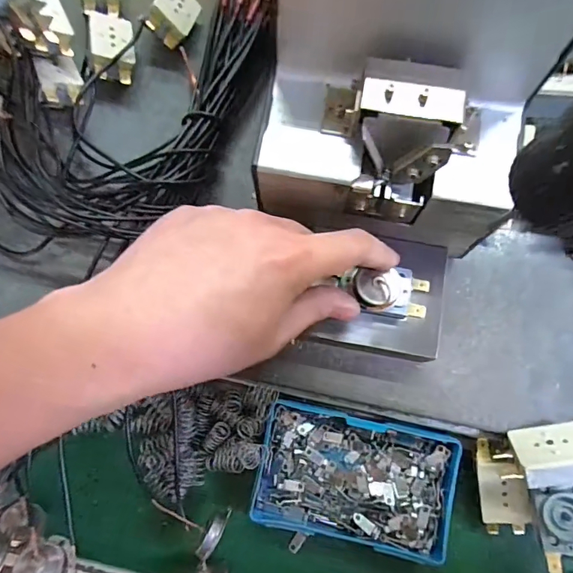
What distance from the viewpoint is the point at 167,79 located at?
12.99 inches

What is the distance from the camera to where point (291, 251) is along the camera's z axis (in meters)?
0.19

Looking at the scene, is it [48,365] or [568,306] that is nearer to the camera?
[48,365]

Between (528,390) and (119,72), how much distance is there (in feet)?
1.08

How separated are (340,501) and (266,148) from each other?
0.21 metres

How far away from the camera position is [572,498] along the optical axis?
24.2 centimetres

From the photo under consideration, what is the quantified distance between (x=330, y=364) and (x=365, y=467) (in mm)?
70

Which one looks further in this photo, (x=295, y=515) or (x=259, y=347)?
(x=295, y=515)

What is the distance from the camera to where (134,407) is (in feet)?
0.94

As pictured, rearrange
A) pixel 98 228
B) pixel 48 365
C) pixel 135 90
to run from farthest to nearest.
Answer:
pixel 135 90 > pixel 98 228 > pixel 48 365

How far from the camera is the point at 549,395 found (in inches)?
10.51

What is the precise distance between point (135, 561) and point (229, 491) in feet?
0.23

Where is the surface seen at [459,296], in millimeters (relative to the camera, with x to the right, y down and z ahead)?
(109, 6, 282)

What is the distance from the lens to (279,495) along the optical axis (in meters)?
0.28

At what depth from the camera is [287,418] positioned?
0.28 m

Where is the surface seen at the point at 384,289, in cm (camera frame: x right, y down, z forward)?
(5.2, 0.2, 23.9)

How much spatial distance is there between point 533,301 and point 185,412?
227 millimetres

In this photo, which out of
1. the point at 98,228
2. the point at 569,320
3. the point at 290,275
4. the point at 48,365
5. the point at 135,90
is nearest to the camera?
the point at 48,365

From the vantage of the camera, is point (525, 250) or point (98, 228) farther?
point (525, 250)

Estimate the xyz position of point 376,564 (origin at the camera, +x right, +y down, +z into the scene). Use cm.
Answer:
(5.5, 16.9, 27.2)

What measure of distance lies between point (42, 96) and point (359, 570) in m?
0.36

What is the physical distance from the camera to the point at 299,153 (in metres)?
0.22

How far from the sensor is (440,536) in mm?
259
